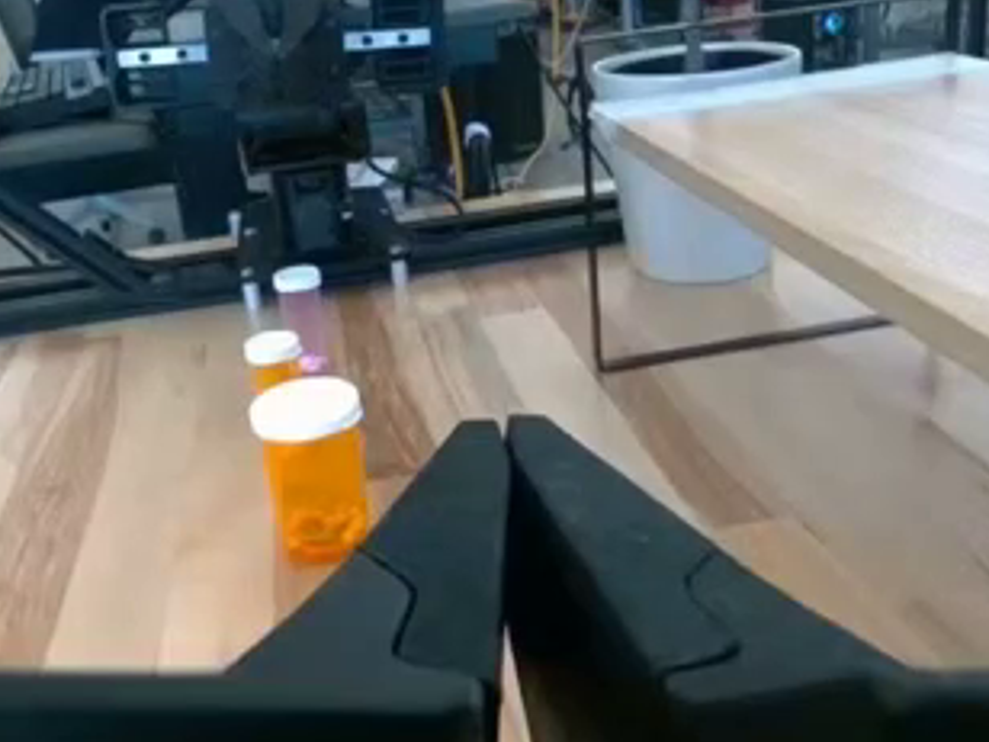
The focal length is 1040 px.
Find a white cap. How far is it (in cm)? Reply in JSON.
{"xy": [309, 409], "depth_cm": 42.4}
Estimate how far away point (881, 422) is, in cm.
48.7
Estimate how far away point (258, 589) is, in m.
0.422
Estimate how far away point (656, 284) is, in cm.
69.2
